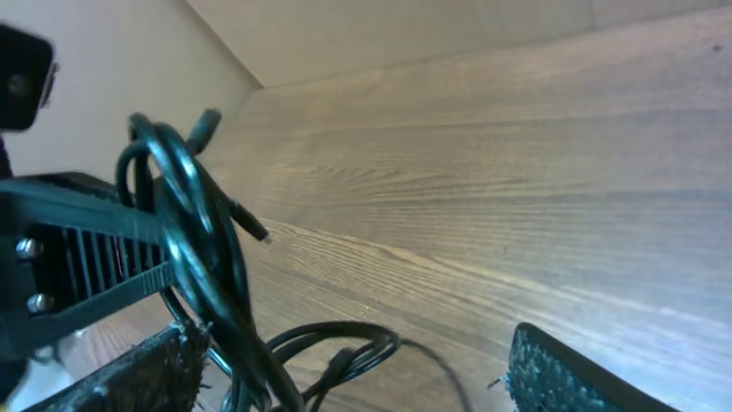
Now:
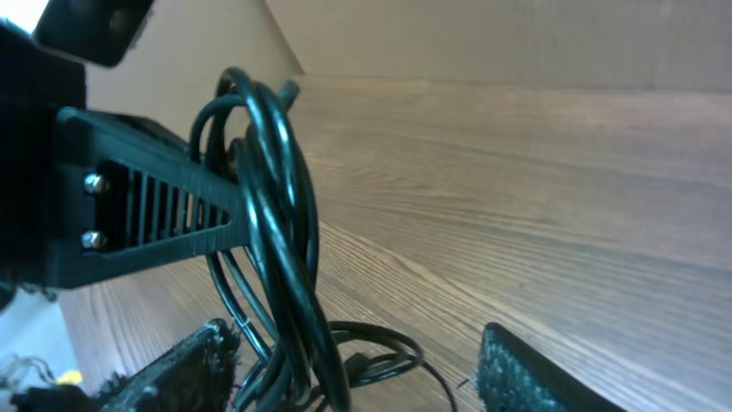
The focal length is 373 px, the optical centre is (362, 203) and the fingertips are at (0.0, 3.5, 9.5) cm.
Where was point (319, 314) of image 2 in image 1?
[250, 335]
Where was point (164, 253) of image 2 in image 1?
[116, 299]
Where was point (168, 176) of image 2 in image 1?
[102, 227]
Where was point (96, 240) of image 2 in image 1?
[42, 303]
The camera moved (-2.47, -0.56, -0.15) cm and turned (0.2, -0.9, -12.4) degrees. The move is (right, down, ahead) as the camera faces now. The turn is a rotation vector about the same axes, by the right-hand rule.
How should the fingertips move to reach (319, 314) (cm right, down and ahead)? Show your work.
Same point in image 1: (250, 335)
Lens distortion: small
With the camera's turn undone = (250, 335) rotated by (-0.2, 0.9, 12.4) degrees = (230, 309)
Shift in x = 230 - 319 = -89 px
Pixels from centre = 230 - 362 = -132 px
Depth = (focal length × move right - pixels from centre × move ahead) / shift = (373 × (-2.47) - (-132) × (-0.15)) / (-89) = (-921.31 - 19.8) / (-89) = -941.11 / (-89) = 10.6 cm
Right of the camera = (x - centre x) × depth / focal length = (319 - 362) × 10.6 / 373 = -1.2 cm
Down from the camera = (y - centre y) × depth / focal length = (314 - 203) × 10.6 / 373 = 3.2 cm
Offset = (right, down, depth) - fingertips = (-1.2, 3.2, 10.6) - (0.0, 3.5, 9.5) = (-1.2, -0.3, 1.1) cm
Would closing now pinch that exact spot? maybe
